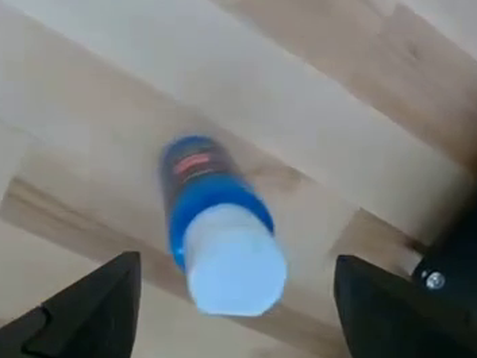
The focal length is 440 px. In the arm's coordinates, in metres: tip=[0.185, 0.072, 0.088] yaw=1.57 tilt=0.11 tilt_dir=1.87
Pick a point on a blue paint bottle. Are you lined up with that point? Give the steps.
Blue paint bottle: at (218, 227)
Where the gripper would land: (237, 262)
Gap right in the picture ≈ -0.004 m
Gap up in the picture ≈ 0.006 m
Picture right, in the arm's axes = (cos(yaw), sin(yaw)) = (cos(1.57), sin(1.57)) = (0.001, 1.000)
Picture up, in the arm's axes = (-sin(yaw), cos(yaw)) = (-1.000, 0.001)
Move = gap right · picture right + gap up · picture up = -0.004 · (0.001, 1.000) + 0.006 · (-1.000, 0.001) = (-0.006, -0.004) m
Target = tip + move = (0.185, 0.072) + (-0.006, -0.004) = (0.179, 0.068) m
Distance to move = √((-0.006)² + (-0.004)²) = 0.007 m
Lined up (within 0.02 m)? 0.007 < 0.02, so yes
